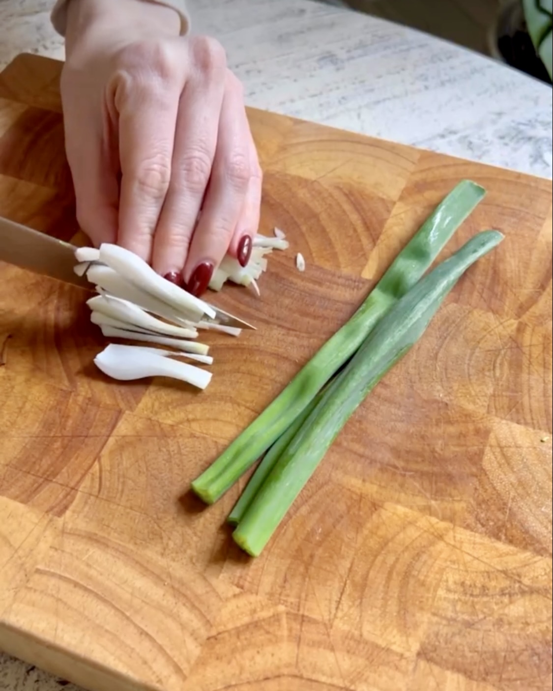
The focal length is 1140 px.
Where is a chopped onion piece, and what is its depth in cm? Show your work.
Pixel: (148, 366)
Opposite edges: (94, 359), (212, 376)
Span in pixels = sqrt((212 - 94)^2 + (376 - 359)^2) = 119 px
True span: about 4.7 cm
Depth = focal length * true span / span in pixels = 1140 * 4.7 / 119 = 45.0 cm
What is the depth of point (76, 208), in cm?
49.1
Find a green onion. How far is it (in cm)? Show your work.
Pixel: (354, 393)
Opposite edges: (238, 542), (489, 230)
Span in pixels = sqrt((489 - 238)^2 + (542 - 230)^2) = 400 px
True span: about 15.6 cm
Depth = focal length * true span / span in pixels = 1140 * 15.6 / 400 = 44.5 cm
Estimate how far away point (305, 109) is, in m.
0.598
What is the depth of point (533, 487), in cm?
43.7
